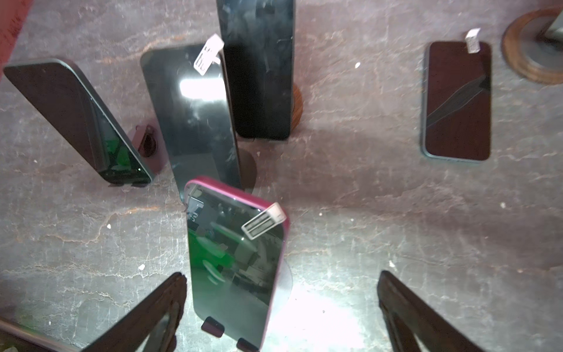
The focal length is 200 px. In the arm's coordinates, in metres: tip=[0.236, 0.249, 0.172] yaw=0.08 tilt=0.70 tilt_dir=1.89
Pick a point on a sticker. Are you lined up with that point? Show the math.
Sticker: at (214, 45)
Spot straight below the gripper: (284, 269)
Gap right in the picture ~ -0.054 m
Gap up in the picture ~ 0.154 m
Picture right, in the arm's axes = (cos(yaw), sin(yaw)) = (cos(0.08), sin(0.08)) = (0.997, 0.080)
Picture up, in the arm's axes = (-sin(yaw), cos(yaw)) = (-0.080, 0.997)
Move = gap right * picture right + gap up * picture up = -0.054 * (0.997, 0.080) + 0.154 * (-0.080, 0.997) = (-0.066, 0.149) m
Target = tip + move = (0.236, 0.249) + (-0.066, 0.149) = (0.170, 0.398) m
Distance to move = sqrt((-0.066)**2 + 0.149**2) = 0.163 m
Lined up (within 0.02 m)? 0.163 >= 0.02, so no
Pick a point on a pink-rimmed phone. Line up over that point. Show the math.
Pink-rimmed phone: at (235, 264)
Spot straight below the gripper: (284, 269)
Gap right in the picture ~ -0.035 m
Gap up in the picture ~ 0.000 m
Picture right, in the arm's axes = (cos(yaw), sin(yaw)) = (cos(0.08), sin(0.08)) = (0.997, 0.080)
Picture up, in the arm's axes = (-sin(yaw), cos(yaw)) = (-0.080, 0.997)
Move = gap right * picture right + gap up * picture up = -0.035 * (0.997, 0.080) + 0.000 * (-0.080, 0.997) = (-0.035, -0.003) m
Target = tip + move = (0.236, 0.249) + (-0.035, -0.003) = (0.201, 0.246) m
Distance to move = sqrt((-0.035)**2 + (-0.003)**2) = 0.035 m
Already lined up (within 0.02 m)? 0.035 >= 0.02, so no
